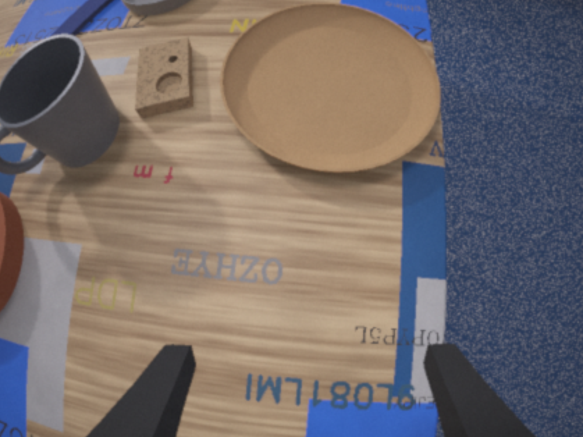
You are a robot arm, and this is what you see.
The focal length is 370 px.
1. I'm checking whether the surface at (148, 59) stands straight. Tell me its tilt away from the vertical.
approx. 90 deg
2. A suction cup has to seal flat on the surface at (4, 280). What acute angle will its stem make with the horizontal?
approx. 1 deg
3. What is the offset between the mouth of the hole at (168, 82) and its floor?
approx. 0.006 m
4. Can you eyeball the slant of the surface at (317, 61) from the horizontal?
approx. 0 deg
